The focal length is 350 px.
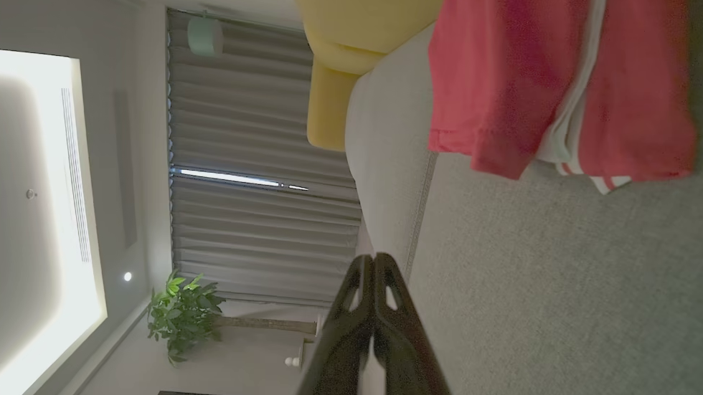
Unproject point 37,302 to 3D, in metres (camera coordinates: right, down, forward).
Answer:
(-2.363, 0.790, 2.621)

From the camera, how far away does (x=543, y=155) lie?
6.23 inches

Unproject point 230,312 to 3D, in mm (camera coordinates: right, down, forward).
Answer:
(-1336, 1270, 3851)

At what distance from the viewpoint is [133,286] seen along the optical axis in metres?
3.696

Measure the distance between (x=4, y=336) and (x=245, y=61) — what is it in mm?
2844

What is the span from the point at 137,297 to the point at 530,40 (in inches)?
177.52

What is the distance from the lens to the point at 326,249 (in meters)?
4.001

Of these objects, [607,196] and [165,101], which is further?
[165,101]

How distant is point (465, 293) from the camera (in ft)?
0.832

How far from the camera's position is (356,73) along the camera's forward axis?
2.297m

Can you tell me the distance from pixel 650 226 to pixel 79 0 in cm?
348.7

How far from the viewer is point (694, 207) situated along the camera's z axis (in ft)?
0.366

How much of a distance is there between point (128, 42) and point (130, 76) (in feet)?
0.904

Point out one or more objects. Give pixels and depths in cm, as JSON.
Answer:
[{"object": "plant", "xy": [182, 312], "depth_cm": 313.8}, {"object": "garment", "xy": [519, 57], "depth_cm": 14.0}]

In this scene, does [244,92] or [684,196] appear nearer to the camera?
[684,196]

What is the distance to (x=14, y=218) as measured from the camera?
240.9 centimetres

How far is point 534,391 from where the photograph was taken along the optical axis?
0.542 feet

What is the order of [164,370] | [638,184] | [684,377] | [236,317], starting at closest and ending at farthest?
[684,377] → [638,184] → [164,370] → [236,317]
